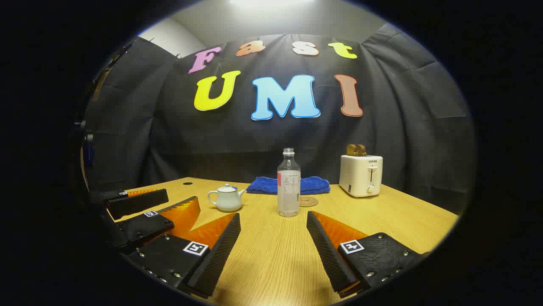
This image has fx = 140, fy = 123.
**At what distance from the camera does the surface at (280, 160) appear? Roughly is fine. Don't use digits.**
sixty-four centimetres

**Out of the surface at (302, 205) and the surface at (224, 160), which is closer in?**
the surface at (302, 205)

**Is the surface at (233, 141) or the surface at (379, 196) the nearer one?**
the surface at (379, 196)

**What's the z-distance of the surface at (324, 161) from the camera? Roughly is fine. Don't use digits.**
sixty-one centimetres

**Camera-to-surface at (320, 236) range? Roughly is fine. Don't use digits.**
nine centimetres

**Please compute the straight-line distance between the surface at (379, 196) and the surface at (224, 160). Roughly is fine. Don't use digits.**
seventy-three centimetres

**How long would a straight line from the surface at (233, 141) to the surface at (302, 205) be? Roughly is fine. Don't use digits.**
forty-eight centimetres

